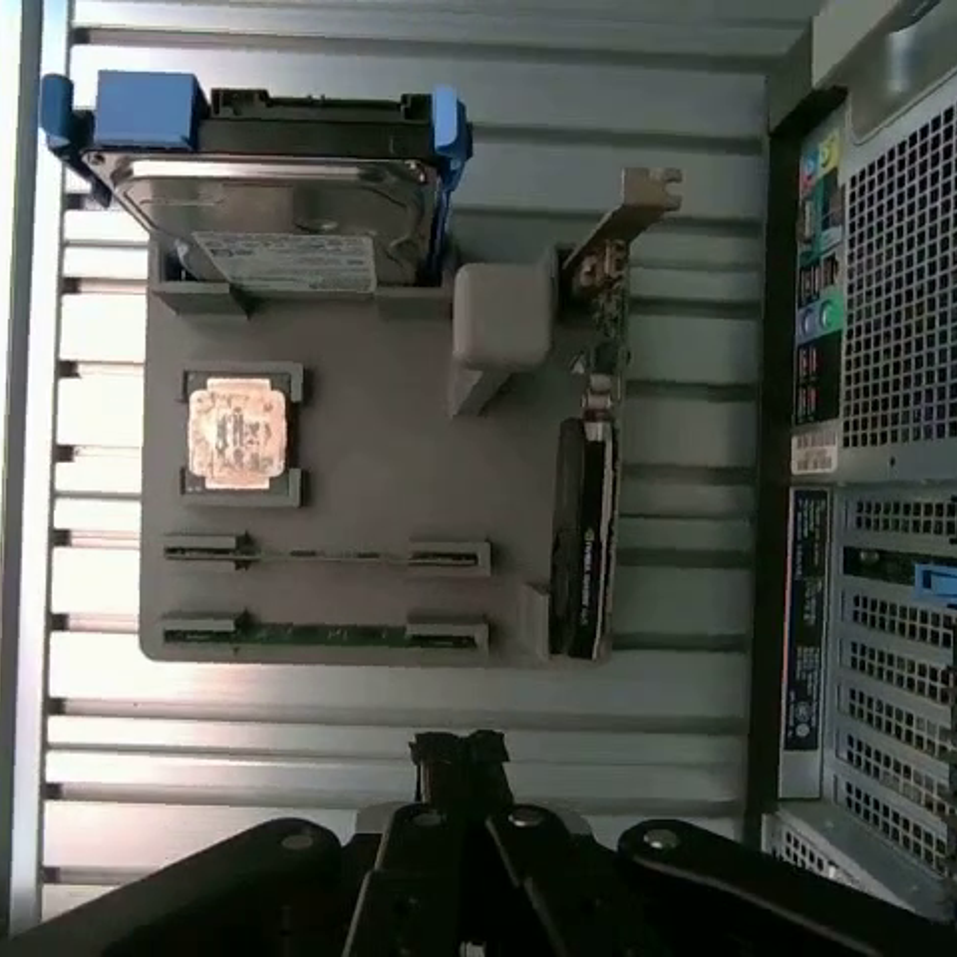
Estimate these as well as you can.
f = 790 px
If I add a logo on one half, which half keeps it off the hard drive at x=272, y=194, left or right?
right
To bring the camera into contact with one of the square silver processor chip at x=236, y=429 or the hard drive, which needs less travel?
the hard drive
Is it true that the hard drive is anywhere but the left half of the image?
no
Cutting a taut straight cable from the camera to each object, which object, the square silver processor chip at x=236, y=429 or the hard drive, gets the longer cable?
the square silver processor chip
